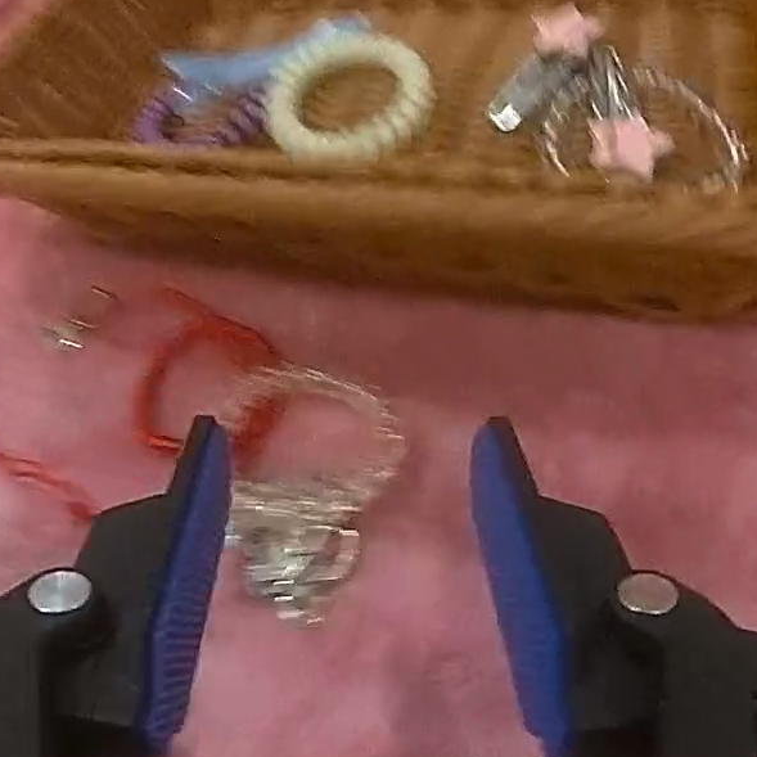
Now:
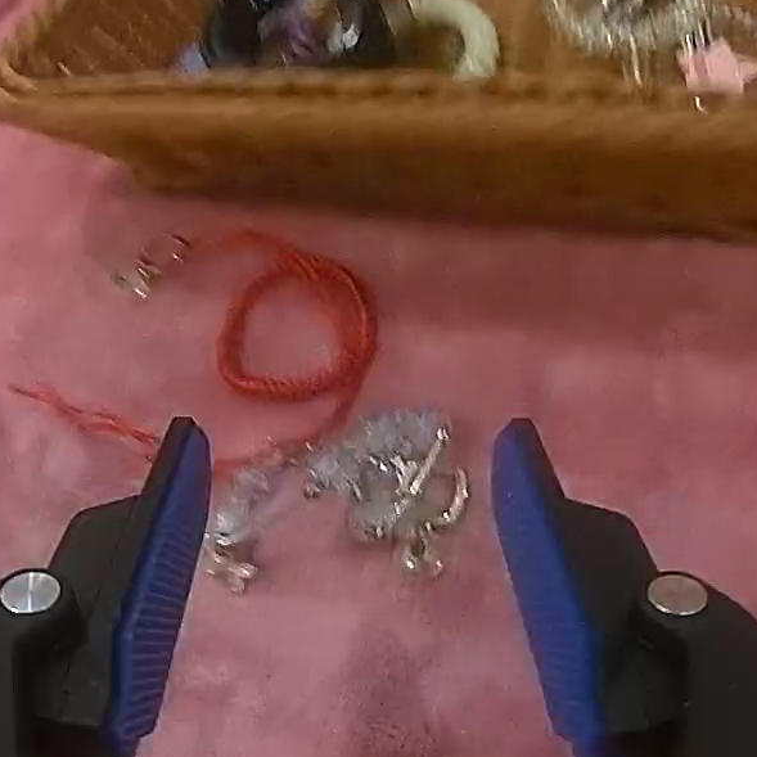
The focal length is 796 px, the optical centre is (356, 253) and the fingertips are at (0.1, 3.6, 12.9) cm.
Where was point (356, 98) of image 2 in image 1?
[260, 176]
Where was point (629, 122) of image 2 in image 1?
[521, 208]
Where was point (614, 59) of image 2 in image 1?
[528, 133]
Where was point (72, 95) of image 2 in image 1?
[3, 157]
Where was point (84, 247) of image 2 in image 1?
[23, 295]
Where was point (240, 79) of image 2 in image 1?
[155, 151]
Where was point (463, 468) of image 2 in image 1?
[357, 528]
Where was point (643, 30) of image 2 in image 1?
[560, 102]
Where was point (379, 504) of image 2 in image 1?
[273, 561]
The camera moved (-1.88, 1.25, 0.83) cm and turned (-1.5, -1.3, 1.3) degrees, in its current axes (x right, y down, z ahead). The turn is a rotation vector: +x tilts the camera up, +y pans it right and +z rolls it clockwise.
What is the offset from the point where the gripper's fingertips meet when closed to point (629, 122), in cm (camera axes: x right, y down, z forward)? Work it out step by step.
In image 1: (521, 208)
Lens distortion: too large to triangulate
Depth ≈ 14.1 cm
Right of the camera ≈ 5.1 cm
Down from the camera ≈ -2.4 cm
From the fingertips = (right, down, depth) - fingertips = (5.1, -2.4, 14.1) - (0.1, 3.6, 12.9) = (5.0, -6.0, 1.2) cm
Between the fingers? no
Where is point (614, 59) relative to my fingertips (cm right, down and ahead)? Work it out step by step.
In image 1: (528, 133)
Lens distortion: too large to triangulate
Depth ≈ 21.3 cm
Right of the camera ≈ 7.4 cm
Down from the camera ≈ -5.5 cm
From the fingertips = (right, down, depth) - fingertips = (7.4, -5.5, 21.3) - (0.1, 3.6, 12.9) = (7.3, -9.1, 8.4) cm
Between the fingers? no
